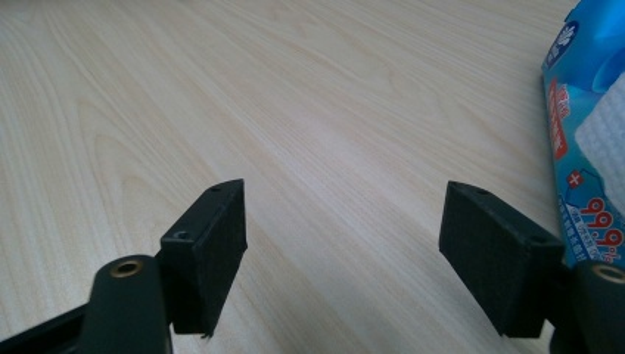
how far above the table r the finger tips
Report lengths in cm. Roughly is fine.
I'd estimate 4 cm.
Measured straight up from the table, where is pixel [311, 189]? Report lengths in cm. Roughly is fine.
Its height is 0 cm.
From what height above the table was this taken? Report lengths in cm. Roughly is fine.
It's 13 cm up.
